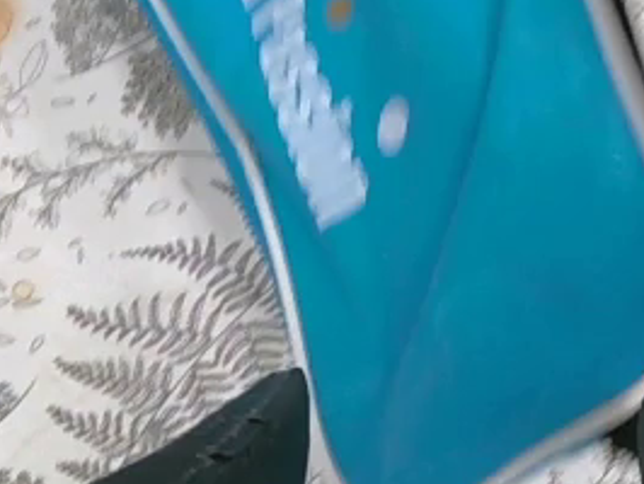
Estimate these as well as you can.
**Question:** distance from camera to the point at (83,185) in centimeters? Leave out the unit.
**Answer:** 38.6

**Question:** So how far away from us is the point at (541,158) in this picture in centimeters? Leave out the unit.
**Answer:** 18.5

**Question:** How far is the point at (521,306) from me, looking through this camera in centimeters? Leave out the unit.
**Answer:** 18.3

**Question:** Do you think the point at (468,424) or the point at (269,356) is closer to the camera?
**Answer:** point at (468,424)

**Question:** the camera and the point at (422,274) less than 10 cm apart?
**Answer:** nope

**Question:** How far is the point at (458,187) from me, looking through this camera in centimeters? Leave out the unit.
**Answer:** 19.8

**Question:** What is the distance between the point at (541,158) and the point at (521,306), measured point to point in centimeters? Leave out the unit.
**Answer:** 3.0

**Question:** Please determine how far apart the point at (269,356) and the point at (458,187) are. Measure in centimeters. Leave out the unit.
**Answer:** 17.8

